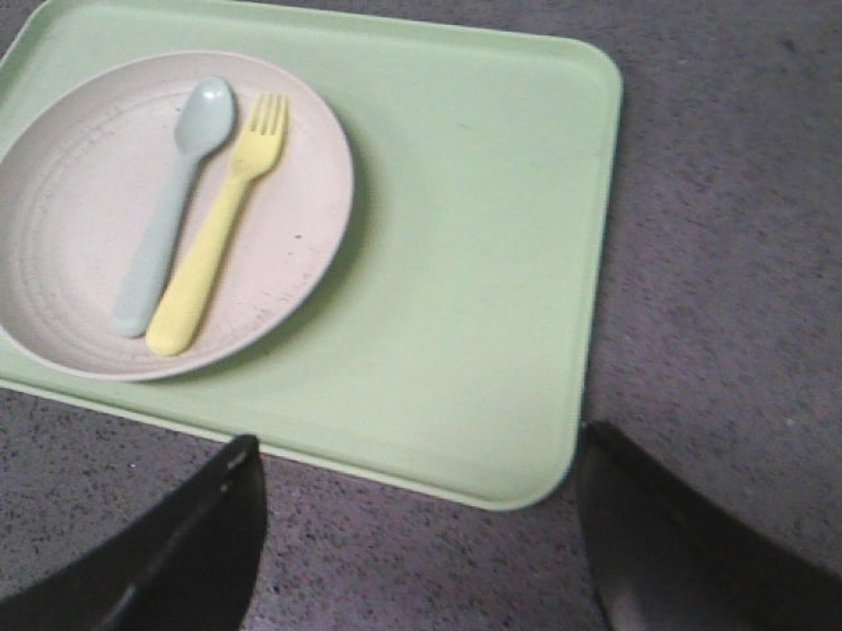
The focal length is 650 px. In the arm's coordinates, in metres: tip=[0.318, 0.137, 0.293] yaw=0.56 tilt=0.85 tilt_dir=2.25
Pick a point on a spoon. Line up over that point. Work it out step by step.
Spoon: pixel (205, 121)
Going straight down, the gripper lands at: (491, 573)
Offset right in the image ~ -0.144 m
Offset up in the image ~ 0.238 m
Image right, in the arm's axes = (cos(yaw), sin(yaw)) = (cos(0.56), sin(0.56)) = (0.847, 0.531)
Image up, in the arm's axes = (-sin(yaw), cos(yaw)) = (-0.531, 0.847)
Move = offset right * image right + offset up * image up = -0.144 * (0.847, 0.531) + 0.238 * (-0.531, 0.847) = (-0.248, 0.125) m
New position = tip + move = (0.318, 0.137) + (-0.248, 0.125) = (0.070, 0.262) m
Distance to move = sqrt((-0.248)**2 + 0.125**2) = 0.278 m
Lined up before moving (within 0.02 m)? 0.278 >= 0.02, so no
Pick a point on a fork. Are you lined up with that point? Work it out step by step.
Fork: pixel (176, 318)
Going straight down, the gripper lands at: (491, 573)
Offset right in the image ~ -0.143 m
Offset up in the image ~ 0.116 m
Image right, in the arm's axes = (cos(yaw), sin(yaw)) = (cos(0.56), sin(0.56)) = (0.847, 0.531)
Image up, in the arm's axes = (-sin(yaw), cos(yaw)) = (-0.531, 0.847)
Move = offset right * image right + offset up * image up = -0.143 * (0.847, 0.531) + 0.116 * (-0.531, 0.847) = (-0.183, 0.022) m
New position = tip + move = (0.318, 0.137) + (-0.183, 0.022) = (0.135, 0.159) m
Distance to move = sqrt((-0.183)**2 + 0.022**2) = 0.184 m
Lined up (within 0.02 m)? 0.184 >= 0.02, so no
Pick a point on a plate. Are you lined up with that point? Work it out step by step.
Plate: pixel (83, 174)
Going straight down, the gripper lands at: (491, 573)
Offset right in the image ~ -0.215 m
Offset up in the image ~ 0.213 m
Image right, in the arm's axes = (cos(yaw), sin(yaw)) = (cos(0.56), sin(0.56)) = (0.847, 0.531)
Image up, in the arm's axes = (-sin(yaw), cos(yaw)) = (-0.531, 0.847)
Move = offset right * image right + offset up * image up = -0.215 * (0.847, 0.531) + 0.213 * (-0.531, 0.847) = (-0.295, 0.066) m
New position = tip + move = (0.318, 0.137) + (-0.295, 0.066) = (0.023, 0.203) m
Distance to move = sqrt((-0.295)**2 + 0.066**2) = 0.302 m
Lined up (within 0.02 m)? 0.302 >= 0.02, so no
